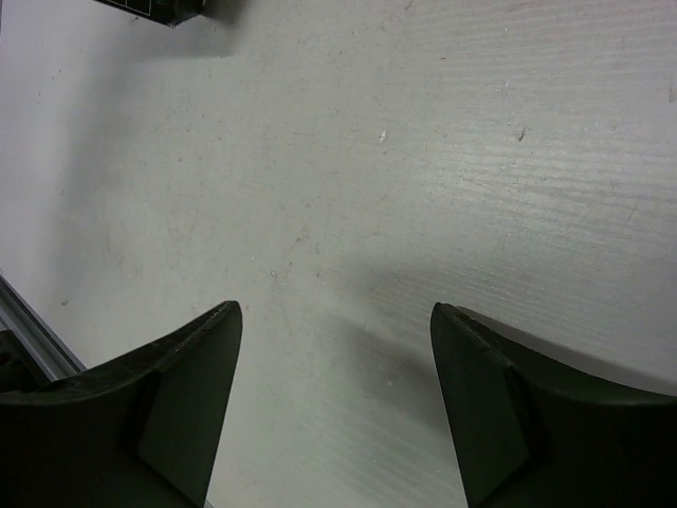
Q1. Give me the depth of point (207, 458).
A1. about 11.3cm

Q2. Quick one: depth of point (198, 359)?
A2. about 10.5cm

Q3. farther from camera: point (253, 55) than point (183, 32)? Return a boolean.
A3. false

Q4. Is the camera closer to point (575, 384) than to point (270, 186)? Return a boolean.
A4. true

